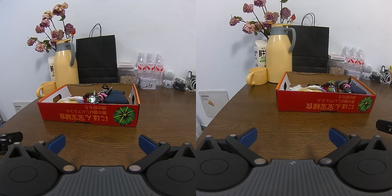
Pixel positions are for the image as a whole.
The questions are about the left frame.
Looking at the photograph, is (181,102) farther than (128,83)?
No

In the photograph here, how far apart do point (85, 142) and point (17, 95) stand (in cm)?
121.0

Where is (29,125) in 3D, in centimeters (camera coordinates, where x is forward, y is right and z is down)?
(34.7, -25.4, 9.4)

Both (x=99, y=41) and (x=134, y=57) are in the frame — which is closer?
(x=99, y=41)

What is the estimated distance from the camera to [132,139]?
25.8 cm

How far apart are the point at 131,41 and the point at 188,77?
0.50 metres

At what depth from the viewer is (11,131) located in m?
0.31

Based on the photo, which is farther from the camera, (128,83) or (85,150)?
(128,83)

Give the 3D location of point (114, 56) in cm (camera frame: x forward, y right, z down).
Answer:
(63.0, 9.7, -24.5)

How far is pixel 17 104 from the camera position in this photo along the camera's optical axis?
1.10 metres

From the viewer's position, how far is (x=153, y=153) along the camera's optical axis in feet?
0.21

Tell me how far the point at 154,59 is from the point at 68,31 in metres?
0.58

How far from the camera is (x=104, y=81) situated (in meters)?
0.70

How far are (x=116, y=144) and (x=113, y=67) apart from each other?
1.656ft

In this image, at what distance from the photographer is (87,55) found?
2.216 ft

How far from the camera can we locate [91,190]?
0.04 metres

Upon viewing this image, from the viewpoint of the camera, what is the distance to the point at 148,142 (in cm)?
10.0
